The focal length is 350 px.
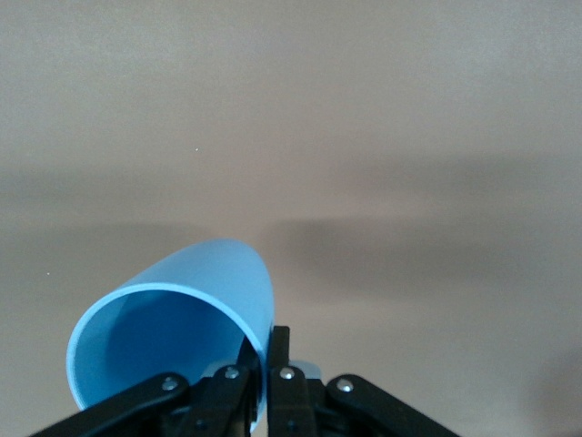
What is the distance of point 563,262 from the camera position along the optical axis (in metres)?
0.335

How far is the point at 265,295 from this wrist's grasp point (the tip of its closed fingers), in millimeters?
32

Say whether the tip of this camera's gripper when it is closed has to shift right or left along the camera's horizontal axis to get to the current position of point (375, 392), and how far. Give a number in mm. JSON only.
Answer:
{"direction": "right", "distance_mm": 36}

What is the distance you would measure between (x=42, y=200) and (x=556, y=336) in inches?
20.79

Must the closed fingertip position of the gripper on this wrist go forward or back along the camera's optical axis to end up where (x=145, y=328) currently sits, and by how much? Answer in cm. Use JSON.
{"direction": "forward", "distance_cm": 2.2}

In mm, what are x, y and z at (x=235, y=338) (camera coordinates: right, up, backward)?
(-36, -74, -219)

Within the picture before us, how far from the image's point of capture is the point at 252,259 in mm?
243

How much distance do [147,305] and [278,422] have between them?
131 mm

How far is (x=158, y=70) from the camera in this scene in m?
0.288

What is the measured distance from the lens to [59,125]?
0.998ft

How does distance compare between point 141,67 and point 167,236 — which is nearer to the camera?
point 141,67

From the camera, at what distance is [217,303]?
13.4 cm

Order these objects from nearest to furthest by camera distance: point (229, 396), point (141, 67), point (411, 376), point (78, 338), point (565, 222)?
point (229, 396)
point (78, 338)
point (141, 67)
point (565, 222)
point (411, 376)

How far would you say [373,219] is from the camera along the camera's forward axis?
1.067 feet

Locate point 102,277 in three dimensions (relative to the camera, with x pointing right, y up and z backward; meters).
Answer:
(-0.192, -0.058, -0.351)

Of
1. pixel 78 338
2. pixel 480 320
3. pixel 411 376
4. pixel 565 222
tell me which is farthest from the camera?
pixel 411 376

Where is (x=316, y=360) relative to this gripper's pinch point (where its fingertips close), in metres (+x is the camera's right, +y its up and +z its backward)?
(0.036, -0.091, -0.214)

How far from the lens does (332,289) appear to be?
0.350 meters

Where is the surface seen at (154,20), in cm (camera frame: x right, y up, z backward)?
(-11.0, 15.8, -27.6)

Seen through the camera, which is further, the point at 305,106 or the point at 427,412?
the point at 427,412

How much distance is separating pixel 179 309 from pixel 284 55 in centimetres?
20.8

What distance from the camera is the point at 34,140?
30.9 centimetres

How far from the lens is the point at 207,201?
0.323 metres

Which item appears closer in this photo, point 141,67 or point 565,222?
point 141,67

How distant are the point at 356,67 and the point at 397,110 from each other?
4.9cm

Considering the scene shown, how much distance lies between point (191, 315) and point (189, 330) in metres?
0.013

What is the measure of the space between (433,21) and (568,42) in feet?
0.356
